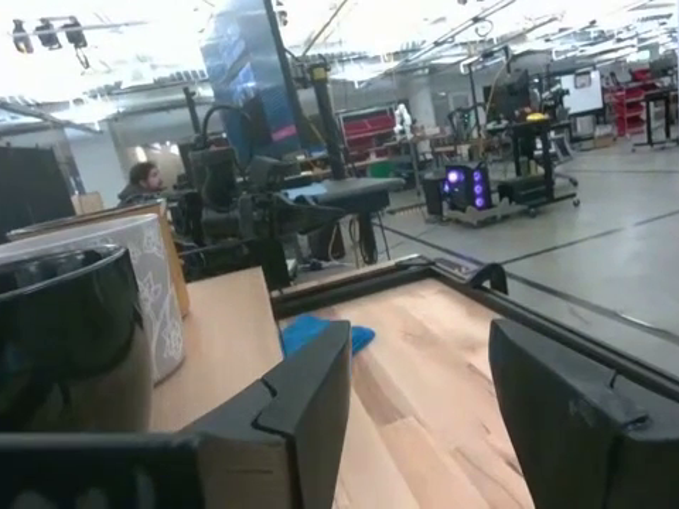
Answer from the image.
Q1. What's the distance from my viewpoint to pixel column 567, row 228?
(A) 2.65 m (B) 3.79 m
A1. B

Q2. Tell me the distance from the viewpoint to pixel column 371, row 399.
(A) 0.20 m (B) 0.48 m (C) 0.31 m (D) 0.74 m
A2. B

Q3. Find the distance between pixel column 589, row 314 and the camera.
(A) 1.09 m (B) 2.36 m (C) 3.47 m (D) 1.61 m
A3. B

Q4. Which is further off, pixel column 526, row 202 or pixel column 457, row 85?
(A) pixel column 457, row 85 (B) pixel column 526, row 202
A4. A

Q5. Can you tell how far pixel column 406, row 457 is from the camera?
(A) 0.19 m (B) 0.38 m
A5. B

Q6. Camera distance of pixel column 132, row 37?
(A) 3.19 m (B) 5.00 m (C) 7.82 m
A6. B

